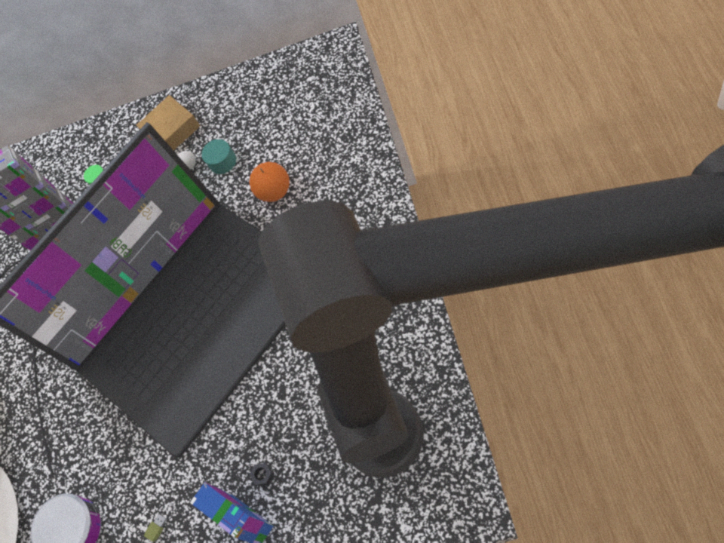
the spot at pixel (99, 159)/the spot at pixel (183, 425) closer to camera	The spot at pixel (183, 425)
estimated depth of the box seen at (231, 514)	920 mm
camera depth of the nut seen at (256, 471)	1019 mm
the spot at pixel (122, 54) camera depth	1342 mm
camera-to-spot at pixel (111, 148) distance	1320 mm
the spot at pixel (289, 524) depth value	988 mm
